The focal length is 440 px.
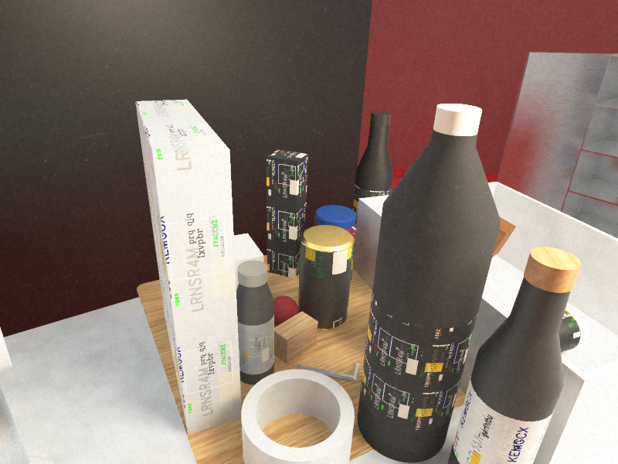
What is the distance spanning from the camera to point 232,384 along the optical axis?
419mm

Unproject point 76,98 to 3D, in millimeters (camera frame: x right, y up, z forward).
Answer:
(-386, 222, 738)

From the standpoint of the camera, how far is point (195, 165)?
315 mm

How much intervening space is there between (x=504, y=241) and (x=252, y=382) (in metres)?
0.375

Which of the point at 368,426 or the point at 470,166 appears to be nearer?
the point at 470,166

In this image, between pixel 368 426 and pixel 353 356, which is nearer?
pixel 368 426

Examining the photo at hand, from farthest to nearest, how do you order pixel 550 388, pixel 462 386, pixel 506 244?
1. pixel 506 244
2. pixel 462 386
3. pixel 550 388

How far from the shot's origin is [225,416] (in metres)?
0.433

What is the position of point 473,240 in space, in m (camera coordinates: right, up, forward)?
(0.113, -0.006, 0.305)

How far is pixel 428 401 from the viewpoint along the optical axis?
37.2cm

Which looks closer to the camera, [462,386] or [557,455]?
[557,455]

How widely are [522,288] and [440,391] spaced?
0.123m

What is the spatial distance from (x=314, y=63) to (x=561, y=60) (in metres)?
1.395

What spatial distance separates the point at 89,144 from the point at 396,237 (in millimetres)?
656

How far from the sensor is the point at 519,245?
0.709 meters

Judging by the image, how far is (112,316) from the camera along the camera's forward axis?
1.905 ft

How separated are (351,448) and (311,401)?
0.185 feet

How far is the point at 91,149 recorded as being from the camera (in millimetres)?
782

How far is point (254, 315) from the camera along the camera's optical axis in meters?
0.442

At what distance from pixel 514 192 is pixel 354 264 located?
27.8 cm

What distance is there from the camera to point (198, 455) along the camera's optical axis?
40.6cm

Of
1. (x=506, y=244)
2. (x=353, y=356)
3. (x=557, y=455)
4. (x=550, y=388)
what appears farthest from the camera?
(x=506, y=244)

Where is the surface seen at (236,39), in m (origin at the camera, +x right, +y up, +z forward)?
(-0.139, 0.369, 0.851)
